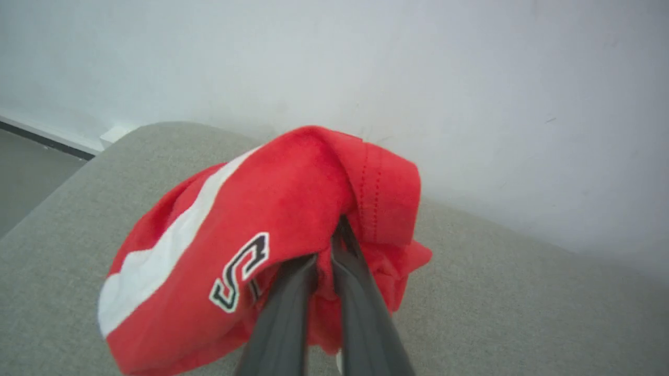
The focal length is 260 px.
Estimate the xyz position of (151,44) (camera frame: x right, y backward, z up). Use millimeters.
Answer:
(-318, -445, 242)

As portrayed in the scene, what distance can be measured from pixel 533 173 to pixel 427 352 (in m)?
0.36

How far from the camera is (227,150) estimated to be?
31.0 cm

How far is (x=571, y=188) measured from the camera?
1.341ft

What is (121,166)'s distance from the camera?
26.5 centimetres

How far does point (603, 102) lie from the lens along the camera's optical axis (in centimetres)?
31.0

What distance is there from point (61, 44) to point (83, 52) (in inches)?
2.24

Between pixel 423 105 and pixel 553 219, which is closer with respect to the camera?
pixel 423 105

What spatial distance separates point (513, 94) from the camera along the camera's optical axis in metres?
0.34

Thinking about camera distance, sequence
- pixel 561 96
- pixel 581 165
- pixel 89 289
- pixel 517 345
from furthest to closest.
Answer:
pixel 581 165
pixel 561 96
pixel 517 345
pixel 89 289

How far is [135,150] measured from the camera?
285 millimetres

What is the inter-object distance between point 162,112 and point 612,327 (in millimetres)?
809

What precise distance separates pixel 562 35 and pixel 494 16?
79 millimetres

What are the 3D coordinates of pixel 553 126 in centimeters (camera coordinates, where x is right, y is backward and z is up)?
(30.9, -35.0, 7.6)

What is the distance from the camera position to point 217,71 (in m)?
0.45

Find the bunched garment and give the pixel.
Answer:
[282,203]

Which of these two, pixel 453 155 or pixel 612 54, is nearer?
pixel 612 54

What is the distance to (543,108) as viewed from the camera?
0.34 m
